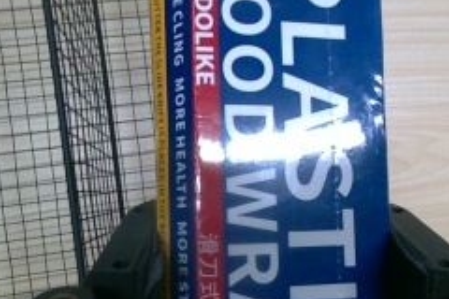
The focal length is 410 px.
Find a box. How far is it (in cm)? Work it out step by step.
Location: (272, 144)
Edges: (159, 205), (386, 200)
Size in the image = sqrt((386 - 159)**2 + (205 - 200)**2) = 227 px
True size ~ 4.8 cm
Depth = focal length * true size / size in the image = 410 * 4.8 / 227 = 8.7 cm
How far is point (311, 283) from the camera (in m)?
0.08
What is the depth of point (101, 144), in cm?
32.9
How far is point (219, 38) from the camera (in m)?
0.08
